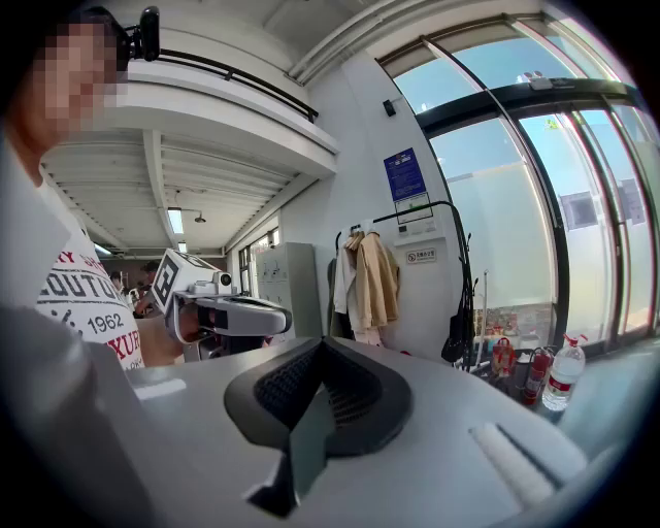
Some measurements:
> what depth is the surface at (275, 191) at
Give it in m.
2.575 metres
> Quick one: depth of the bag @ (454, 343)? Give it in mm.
778 millimetres
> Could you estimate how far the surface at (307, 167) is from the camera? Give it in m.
1.729 metres
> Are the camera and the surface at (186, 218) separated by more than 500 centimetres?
No
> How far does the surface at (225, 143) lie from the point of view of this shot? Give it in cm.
112.6 centimetres
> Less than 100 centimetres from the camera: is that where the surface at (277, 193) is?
No
